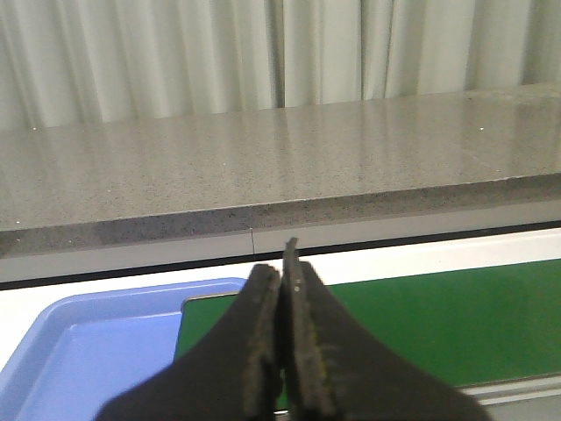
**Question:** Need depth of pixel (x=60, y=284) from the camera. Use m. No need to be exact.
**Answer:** 0.63 m, roughly.

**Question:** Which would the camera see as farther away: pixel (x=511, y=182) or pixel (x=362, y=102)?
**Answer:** My answer is pixel (x=362, y=102).

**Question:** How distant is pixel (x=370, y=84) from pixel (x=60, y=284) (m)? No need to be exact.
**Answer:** I get 0.96 m.

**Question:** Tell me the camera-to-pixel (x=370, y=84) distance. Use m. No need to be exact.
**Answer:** About 1.26 m.

